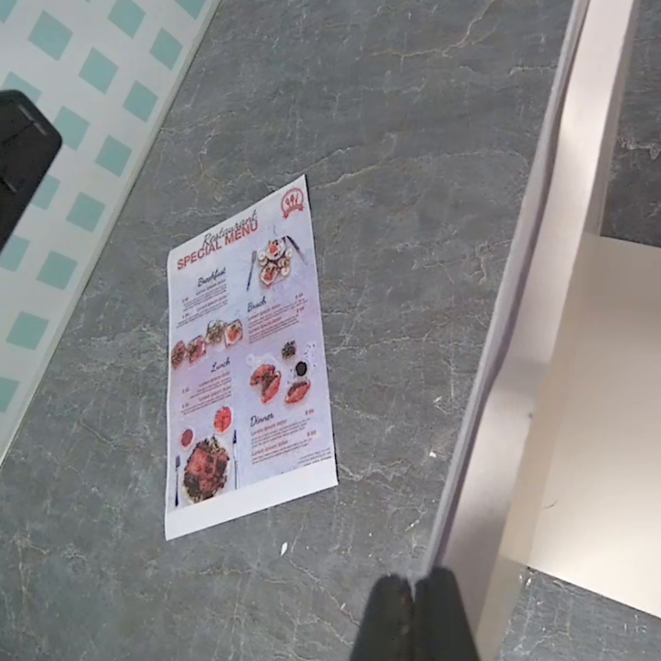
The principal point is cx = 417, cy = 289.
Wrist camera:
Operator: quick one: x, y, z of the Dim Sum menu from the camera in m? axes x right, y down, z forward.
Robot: (-0.104, 0.102, 0.403)
